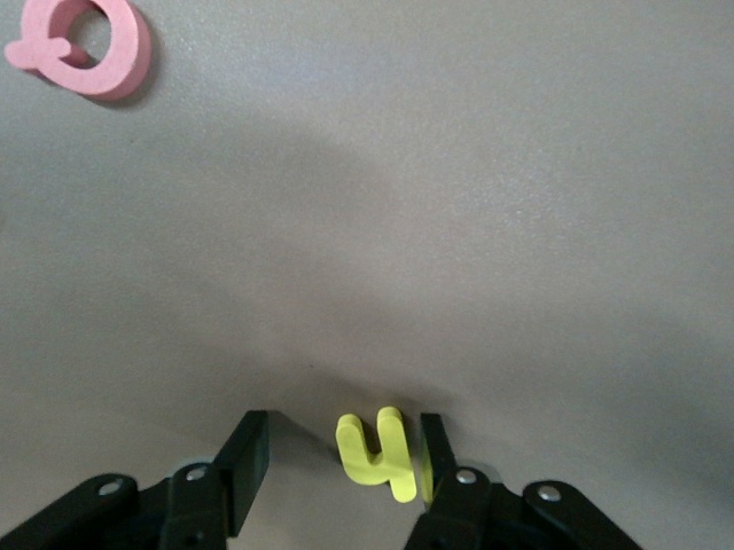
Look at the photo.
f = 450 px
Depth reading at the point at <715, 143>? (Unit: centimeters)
13.7 cm
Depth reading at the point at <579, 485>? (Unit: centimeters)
16.0 cm
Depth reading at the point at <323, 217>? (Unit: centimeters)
14.1 cm
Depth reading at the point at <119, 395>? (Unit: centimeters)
15.3 cm
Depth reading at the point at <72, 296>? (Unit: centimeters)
14.6 cm
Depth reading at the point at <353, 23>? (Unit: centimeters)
13.0 cm
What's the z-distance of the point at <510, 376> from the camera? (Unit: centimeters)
15.2 cm
